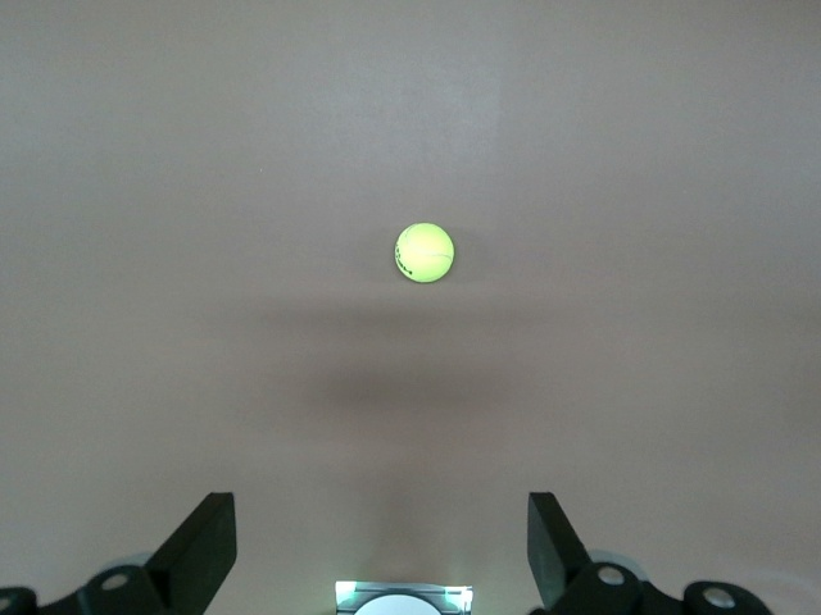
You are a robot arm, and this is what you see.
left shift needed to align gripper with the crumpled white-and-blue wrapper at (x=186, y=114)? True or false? I can't answer that: there isn't a crumpled white-and-blue wrapper in the photo.
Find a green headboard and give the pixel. I can't find the green headboard in this picture.
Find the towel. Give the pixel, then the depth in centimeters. I can't see the towel here.
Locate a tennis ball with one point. (x=423, y=251)
